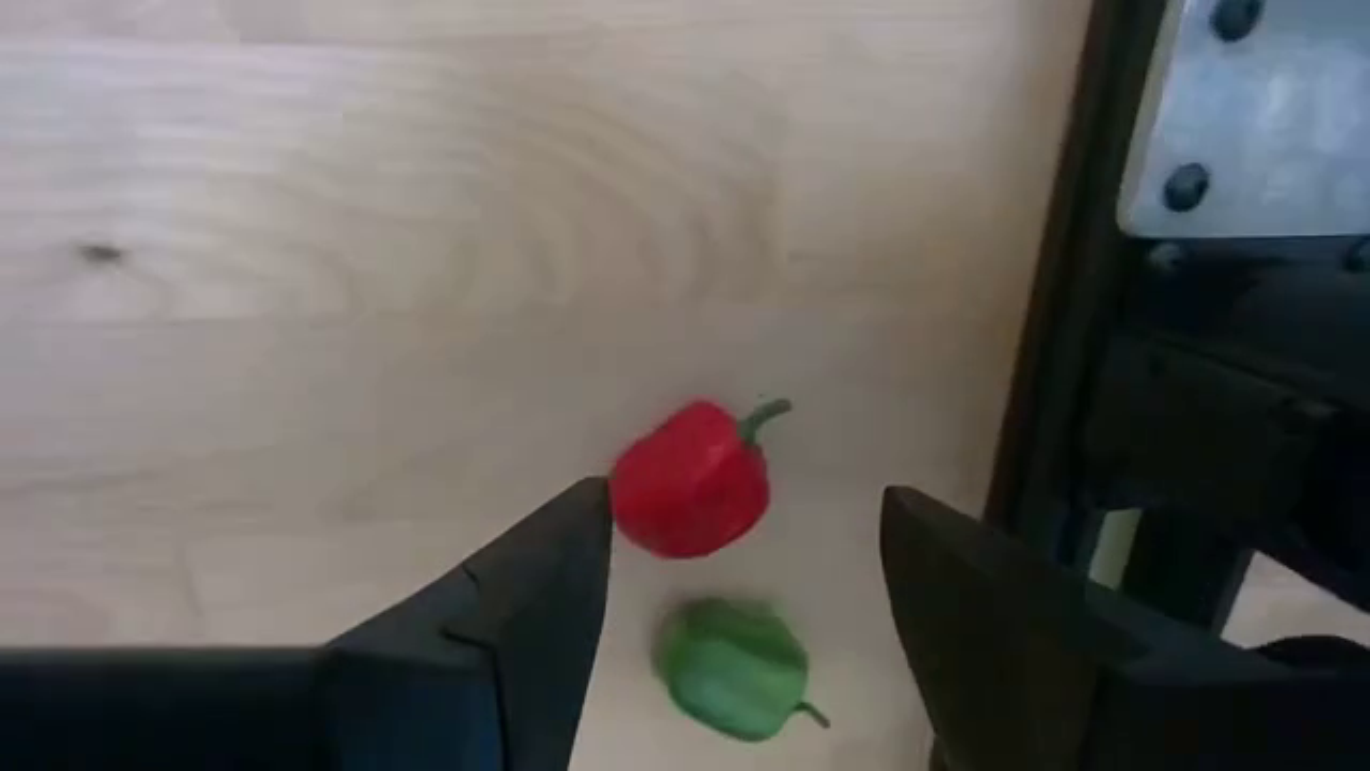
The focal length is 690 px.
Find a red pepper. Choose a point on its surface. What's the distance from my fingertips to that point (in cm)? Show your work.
Where the fingertips would meet: pixel (756, 506), depth ≈ 10.9 cm
Red pepper: pixel (688, 480), depth ≈ 14.1 cm
Forward = object depth - fingertip depth = 14.1 - 10.9 = 3.2 cm
Right of the fingertips ≈ -1.1 cm
Down from the fingertips ≈ 0.0 cm
Straight-line distance = √(forward² + right² + down²) = √(3.2² + (-1.1)² + 0.0²) = 3.4 cm
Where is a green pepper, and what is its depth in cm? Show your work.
Location: (731, 652)
Edges: (665, 683), (806, 655)
Apparent size = √((806 - 665)² + (683 - 655)²) = 144 px
Physical size ≈ 3.4 cm
Depth = focal length × physical size / apparent size = 690 × 3.4 / 144 = 16.3 cm
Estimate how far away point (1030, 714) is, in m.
0.068
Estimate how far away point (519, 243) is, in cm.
13.3
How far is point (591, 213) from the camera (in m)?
0.134
